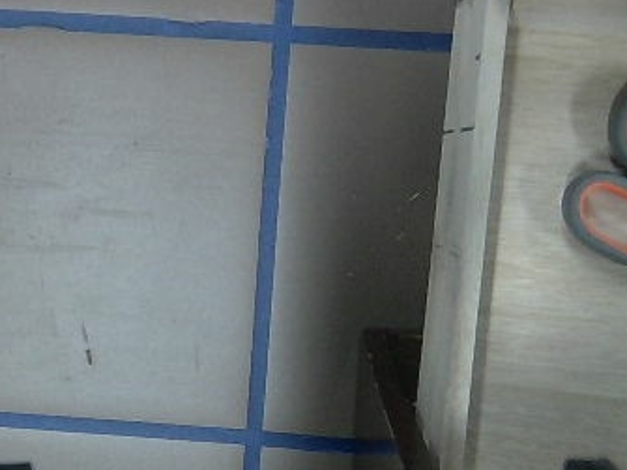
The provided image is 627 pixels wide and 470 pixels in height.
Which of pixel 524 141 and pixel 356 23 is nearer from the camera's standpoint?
pixel 524 141

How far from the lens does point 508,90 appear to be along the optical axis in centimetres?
37.7

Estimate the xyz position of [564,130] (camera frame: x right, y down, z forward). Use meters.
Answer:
(0.105, -0.044, 0.379)

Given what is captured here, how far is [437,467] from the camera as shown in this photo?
349mm

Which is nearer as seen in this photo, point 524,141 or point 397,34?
point 524,141

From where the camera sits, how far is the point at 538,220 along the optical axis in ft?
1.251

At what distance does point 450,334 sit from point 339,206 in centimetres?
16.3

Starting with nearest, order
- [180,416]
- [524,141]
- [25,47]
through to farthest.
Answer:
1. [524,141]
2. [25,47]
3. [180,416]

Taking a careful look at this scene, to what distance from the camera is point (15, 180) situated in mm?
493

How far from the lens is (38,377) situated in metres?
0.514

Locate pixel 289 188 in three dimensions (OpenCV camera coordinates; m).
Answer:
(-0.014, -0.026, 0.498)

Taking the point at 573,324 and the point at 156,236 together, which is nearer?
the point at 573,324

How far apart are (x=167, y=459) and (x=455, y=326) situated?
0.251 m

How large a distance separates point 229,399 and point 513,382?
19.4 cm

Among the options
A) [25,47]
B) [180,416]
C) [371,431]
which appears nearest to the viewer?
[371,431]

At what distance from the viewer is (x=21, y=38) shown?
0.478 meters

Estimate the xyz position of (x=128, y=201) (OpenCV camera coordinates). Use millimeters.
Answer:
(-106, -19, 497)

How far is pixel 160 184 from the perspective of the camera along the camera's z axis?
49.5cm

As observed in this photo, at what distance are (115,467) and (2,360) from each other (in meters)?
0.095

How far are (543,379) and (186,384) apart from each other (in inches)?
8.66

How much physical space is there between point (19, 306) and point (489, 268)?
11.01 inches

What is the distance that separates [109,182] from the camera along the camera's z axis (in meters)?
0.495

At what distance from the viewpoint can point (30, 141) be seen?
48.9 centimetres
